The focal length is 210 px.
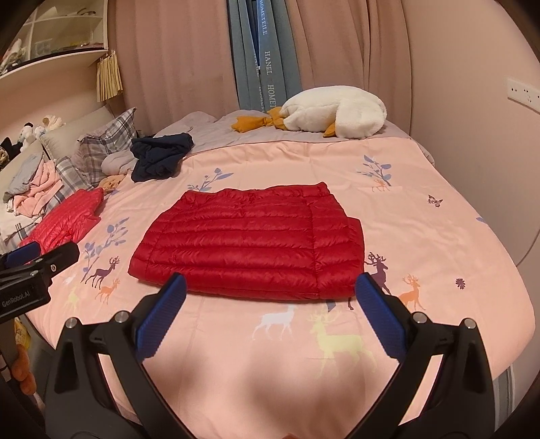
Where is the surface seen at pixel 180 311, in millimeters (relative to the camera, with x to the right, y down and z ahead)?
(-154, 164, 303)

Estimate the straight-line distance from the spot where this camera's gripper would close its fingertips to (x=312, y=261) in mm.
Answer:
184

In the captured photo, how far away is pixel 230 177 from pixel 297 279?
0.518 metres

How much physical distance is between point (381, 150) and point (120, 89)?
1.794m

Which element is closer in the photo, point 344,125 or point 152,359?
point 152,359

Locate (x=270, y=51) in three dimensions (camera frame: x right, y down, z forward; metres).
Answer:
(0.000, -1.101, 1.075)

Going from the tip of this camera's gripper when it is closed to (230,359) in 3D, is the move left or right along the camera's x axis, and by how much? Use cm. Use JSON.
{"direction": "left", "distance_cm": 5.7}

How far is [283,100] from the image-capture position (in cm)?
131.0

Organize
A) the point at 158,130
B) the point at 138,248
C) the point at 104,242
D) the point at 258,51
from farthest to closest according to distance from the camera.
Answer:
the point at 158,130 > the point at 258,51 > the point at 104,242 > the point at 138,248

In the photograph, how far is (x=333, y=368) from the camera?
208 millimetres

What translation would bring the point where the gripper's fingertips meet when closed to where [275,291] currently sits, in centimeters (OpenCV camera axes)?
(0.7, 7.5, 16.0)

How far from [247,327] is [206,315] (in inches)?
2.83

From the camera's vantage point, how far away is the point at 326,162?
0.710 m

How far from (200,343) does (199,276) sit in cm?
10.8

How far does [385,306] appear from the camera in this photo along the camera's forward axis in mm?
75

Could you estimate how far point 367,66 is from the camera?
103.3 centimetres

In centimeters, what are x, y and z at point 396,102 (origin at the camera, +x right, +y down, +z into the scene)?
(93.1, -83.8, 115.7)

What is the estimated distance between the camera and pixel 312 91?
81.4cm

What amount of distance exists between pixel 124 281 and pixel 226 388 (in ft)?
1.073

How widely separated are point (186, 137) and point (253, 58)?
2.680ft

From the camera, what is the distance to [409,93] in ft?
3.543

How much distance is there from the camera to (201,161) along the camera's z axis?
0.812 metres

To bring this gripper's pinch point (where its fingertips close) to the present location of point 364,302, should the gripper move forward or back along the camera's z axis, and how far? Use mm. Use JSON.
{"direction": "back", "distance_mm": 34}

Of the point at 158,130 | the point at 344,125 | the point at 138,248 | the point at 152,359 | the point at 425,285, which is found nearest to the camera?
the point at 152,359

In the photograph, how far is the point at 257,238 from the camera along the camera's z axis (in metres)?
0.328

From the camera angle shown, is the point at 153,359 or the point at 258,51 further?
the point at 258,51

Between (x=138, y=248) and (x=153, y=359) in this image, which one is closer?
(x=153, y=359)
